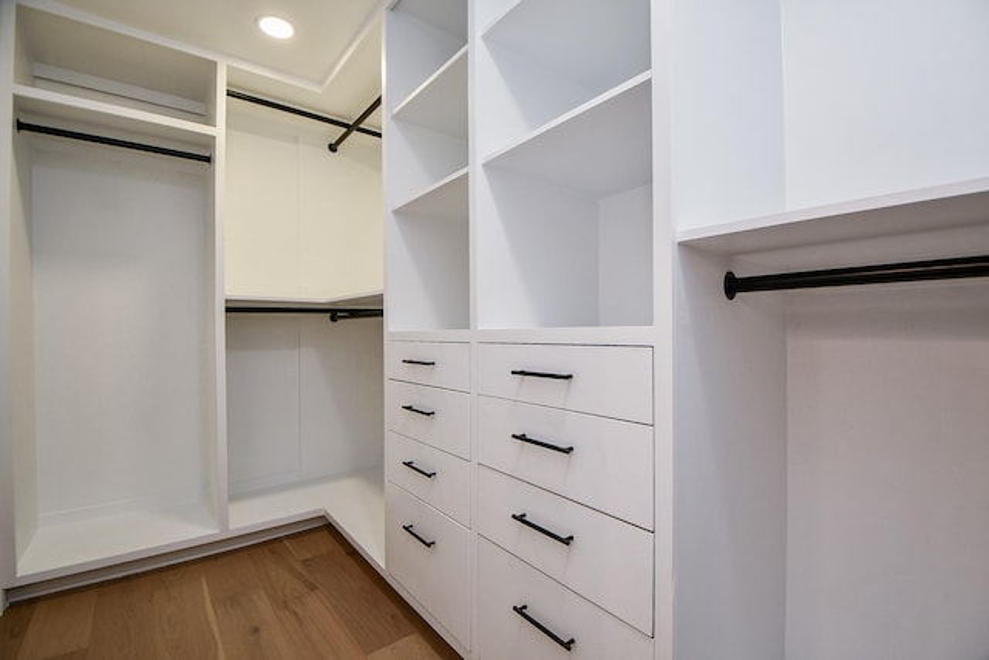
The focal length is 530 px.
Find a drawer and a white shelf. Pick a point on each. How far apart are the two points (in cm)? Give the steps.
Drawer: pixel (570, 377), depth: about 121.9 cm
White shelf: pixel (112, 540), depth: about 208.2 cm
Difference across the image: about 183.9 cm
Depth difference = 208.2 - 121.9 = 86.3 cm
Total distance = sqrt(difference across the image^2 + depth difference^2) = sqrt(183.9^2 + 86.3^2) = 203.1 cm
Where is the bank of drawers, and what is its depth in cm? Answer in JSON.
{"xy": [428, 478], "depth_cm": 170.3}
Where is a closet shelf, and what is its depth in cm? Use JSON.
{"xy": [108, 116], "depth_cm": 206.5}
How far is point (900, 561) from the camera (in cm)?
122.8
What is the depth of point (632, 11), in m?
1.40
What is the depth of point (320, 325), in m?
2.81
